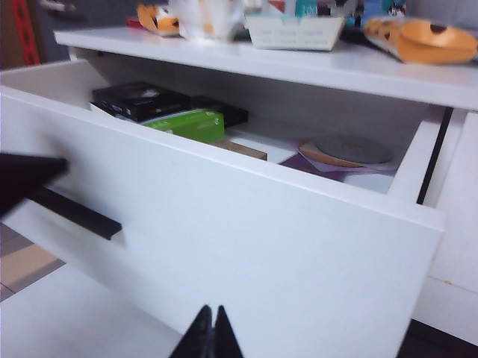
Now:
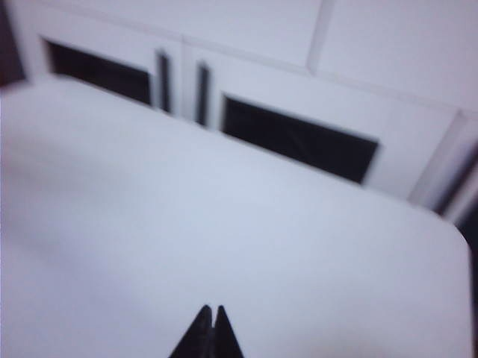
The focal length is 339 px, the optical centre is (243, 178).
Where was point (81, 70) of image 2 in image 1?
hidden
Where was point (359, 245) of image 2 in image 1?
out of view
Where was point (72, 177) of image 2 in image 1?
out of view
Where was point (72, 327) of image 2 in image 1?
out of view
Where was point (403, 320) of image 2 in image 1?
out of view
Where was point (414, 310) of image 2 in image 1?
out of view
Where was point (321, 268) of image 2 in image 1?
out of view
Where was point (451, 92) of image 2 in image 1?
out of view
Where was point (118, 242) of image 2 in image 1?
out of view
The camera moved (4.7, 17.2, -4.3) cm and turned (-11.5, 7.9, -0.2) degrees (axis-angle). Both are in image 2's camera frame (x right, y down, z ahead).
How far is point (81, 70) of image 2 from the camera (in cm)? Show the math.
In image 1: hidden, so can't triangulate
Depth: about 66.9 cm
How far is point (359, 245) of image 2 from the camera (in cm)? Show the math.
In image 1: out of view, so can't triangulate
Depth: about 39.0 cm
